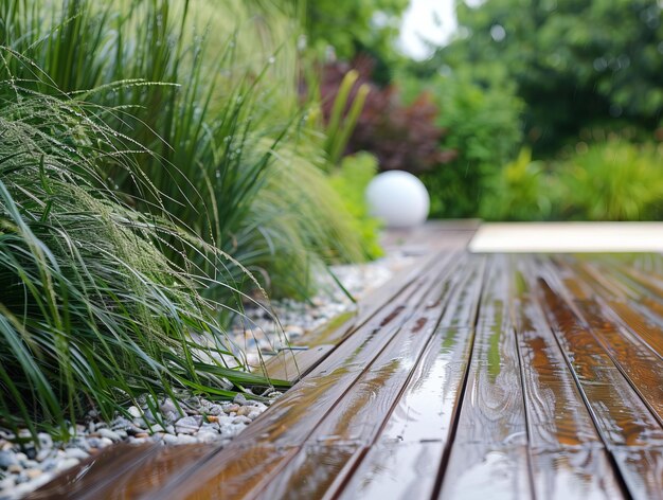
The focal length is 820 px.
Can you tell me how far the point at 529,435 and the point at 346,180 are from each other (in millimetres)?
5101

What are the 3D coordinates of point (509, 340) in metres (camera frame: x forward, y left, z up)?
(2.45, -0.53, -0.27)

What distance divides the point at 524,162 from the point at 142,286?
9.20 metres

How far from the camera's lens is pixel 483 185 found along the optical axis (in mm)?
10000

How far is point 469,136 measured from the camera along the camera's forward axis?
9.90 m

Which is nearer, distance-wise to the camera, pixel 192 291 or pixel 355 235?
pixel 192 291

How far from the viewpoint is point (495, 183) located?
9.97m

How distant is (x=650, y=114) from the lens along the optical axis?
49.1 ft

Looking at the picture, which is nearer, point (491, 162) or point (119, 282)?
point (119, 282)

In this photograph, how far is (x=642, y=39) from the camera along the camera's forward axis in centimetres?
1406

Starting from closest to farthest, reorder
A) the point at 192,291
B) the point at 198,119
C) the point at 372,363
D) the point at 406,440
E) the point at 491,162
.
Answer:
the point at 406,440, the point at 192,291, the point at 372,363, the point at 198,119, the point at 491,162

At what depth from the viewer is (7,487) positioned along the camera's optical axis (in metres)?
1.38

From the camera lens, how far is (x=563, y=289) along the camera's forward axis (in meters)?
3.71

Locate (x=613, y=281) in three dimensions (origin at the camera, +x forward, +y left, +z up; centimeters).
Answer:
(402, -138, -15)

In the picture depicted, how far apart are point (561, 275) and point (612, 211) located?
6.25 m

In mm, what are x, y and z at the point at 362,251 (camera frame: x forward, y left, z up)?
(4406, -168, -9)

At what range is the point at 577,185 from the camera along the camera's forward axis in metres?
10.4

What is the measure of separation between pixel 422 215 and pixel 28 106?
20.3 feet

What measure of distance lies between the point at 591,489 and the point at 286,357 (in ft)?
3.89

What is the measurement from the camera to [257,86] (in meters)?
3.46

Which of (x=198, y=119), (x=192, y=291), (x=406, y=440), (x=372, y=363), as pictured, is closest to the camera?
(x=406, y=440)

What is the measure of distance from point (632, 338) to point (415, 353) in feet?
2.38

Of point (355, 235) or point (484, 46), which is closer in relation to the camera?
point (355, 235)
